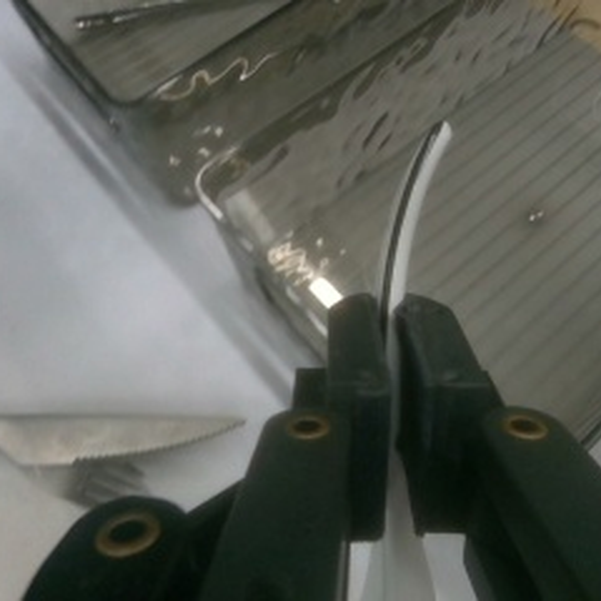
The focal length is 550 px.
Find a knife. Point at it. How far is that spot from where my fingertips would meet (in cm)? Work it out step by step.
Where the fingertips would meet: pixel (380, 332), depth ~ 11.2 cm
Knife: pixel (41, 441), depth ~ 22.2 cm
Ahead = object depth - fingertip depth = 22.2 - 11.2 = 11.0 cm
Right of the fingertips ~ -13.0 cm
Down from the fingertips ~ 5.1 cm
Distance = sqrt(ahead**2 + right**2 + down**2) = sqrt(11.0**2 + (-13.0)**2 + 5.1**2) = 17.8 cm
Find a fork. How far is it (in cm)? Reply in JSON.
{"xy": [96, 482], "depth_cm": 22.9}
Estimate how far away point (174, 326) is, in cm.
25.5
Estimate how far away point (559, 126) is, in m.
0.288
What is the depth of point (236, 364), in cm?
24.7
